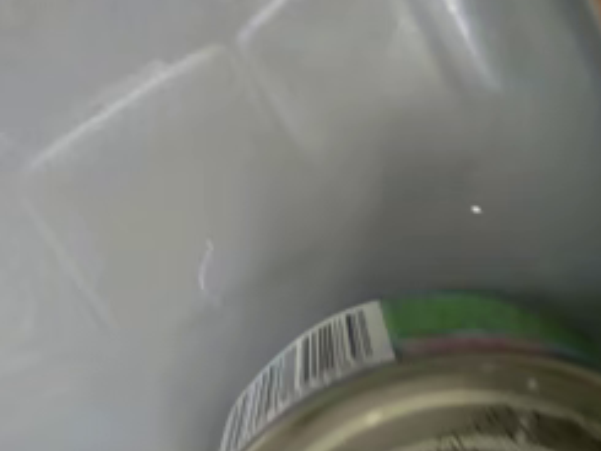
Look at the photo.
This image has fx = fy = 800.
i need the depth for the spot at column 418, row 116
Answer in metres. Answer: 0.117 metres
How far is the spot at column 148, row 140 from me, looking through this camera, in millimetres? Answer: 120 millimetres
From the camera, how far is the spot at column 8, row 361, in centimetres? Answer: 12.7 centimetres
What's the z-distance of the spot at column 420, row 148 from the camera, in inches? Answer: 4.7 inches
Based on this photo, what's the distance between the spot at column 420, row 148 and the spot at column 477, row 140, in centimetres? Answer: 0.8 centimetres
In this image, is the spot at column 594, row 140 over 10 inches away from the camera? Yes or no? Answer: no
